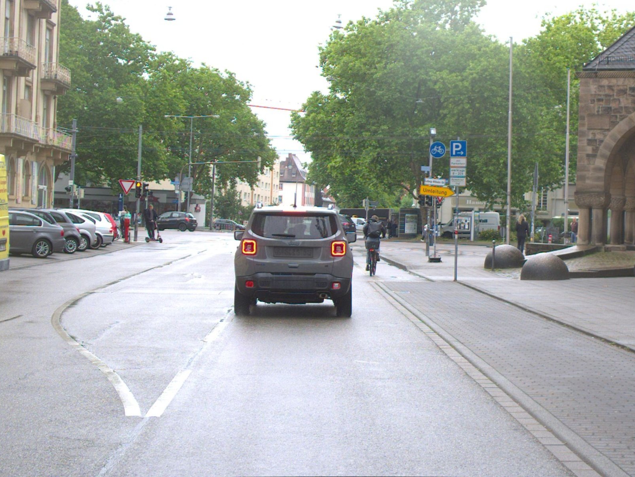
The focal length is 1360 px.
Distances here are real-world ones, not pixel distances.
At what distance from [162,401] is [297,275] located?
345 inches

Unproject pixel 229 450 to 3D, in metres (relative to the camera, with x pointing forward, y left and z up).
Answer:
(8.63, 0.56, -1.34)

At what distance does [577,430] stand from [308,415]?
1999 millimetres

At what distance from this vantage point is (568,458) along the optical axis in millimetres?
8683

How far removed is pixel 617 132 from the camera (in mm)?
47289

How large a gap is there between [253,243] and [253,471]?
11831mm

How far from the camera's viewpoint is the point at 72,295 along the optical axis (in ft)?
79.9

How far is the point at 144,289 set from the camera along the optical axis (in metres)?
26.3

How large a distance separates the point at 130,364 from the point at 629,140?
120ft

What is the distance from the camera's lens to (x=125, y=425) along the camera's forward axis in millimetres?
9887

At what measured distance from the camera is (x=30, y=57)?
63053mm

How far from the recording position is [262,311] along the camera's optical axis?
20354 mm

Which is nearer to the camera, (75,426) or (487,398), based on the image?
(75,426)

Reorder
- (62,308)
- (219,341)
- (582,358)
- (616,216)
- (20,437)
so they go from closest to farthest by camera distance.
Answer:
(20,437)
(582,358)
(219,341)
(62,308)
(616,216)

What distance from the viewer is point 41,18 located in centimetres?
6906

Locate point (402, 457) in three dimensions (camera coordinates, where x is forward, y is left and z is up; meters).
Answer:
(8.63, -0.54, -1.38)

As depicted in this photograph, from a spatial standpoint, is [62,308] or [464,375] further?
[62,308]

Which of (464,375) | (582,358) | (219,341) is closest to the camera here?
(464,375)

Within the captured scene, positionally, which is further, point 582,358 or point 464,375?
point 582,358

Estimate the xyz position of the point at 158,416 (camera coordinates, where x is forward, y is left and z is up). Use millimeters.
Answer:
(10137, 1184, -1315)

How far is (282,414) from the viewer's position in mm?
10301

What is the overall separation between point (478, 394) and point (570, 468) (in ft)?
10.9

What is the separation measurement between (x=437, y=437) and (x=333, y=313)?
1155cm
